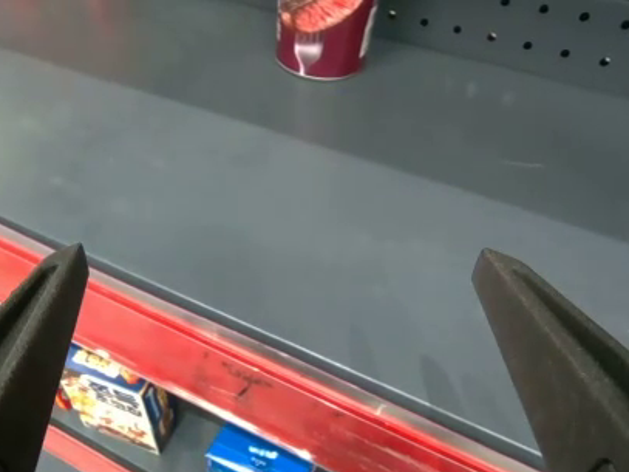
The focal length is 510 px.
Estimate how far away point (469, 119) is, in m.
0.355
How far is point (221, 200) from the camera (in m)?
0.304
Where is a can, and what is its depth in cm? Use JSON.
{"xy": [323, 25], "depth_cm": 35.7}
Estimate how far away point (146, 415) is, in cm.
53.1
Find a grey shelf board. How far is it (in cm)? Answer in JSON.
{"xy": [297, 200], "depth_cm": 30.6}
